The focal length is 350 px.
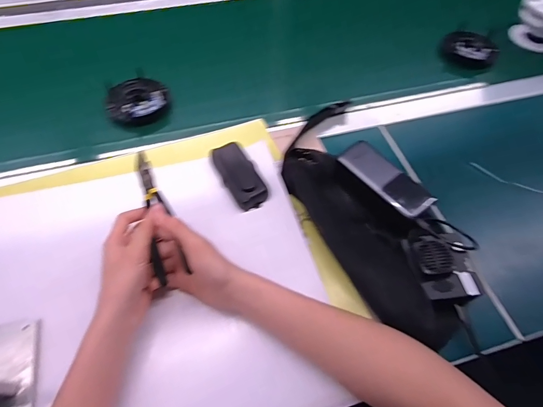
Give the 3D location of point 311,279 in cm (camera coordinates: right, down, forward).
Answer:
(5.0, 9.3, 43.5)

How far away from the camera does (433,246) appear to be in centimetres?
41.5

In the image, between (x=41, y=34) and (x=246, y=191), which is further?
(x=41, y=34)

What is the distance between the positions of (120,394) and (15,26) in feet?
2.47

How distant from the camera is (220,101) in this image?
37.37 inches

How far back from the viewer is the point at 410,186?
45.9 cm

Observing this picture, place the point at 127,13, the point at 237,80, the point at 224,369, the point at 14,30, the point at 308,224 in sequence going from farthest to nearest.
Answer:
the point at 237,80 → the point at 127,13 → the point at 14,30 → the point at 308,224 → the point at 224,369

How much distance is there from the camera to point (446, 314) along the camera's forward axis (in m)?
0.42

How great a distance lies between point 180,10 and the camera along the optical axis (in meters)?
0.82

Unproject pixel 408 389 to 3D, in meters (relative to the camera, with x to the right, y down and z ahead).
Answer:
(0.126, 0.170, 0.330)

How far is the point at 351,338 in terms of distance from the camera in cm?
35.4

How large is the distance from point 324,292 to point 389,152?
260mm

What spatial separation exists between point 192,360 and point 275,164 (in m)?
0.27

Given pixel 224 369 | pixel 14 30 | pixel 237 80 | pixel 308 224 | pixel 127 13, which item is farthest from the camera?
pixel 237 80

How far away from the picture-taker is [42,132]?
0.81 meters

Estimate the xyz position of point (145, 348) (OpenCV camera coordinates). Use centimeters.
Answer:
(-13.6, 15.6, 37.7)

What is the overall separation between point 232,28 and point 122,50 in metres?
0.27

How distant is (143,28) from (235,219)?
2.036 ft

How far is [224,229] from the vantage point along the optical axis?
47.5 centimetres

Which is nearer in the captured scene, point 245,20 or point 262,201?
point 262,201

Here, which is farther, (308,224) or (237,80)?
(237,80)

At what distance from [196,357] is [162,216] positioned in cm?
16.3

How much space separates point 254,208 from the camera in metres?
0.48
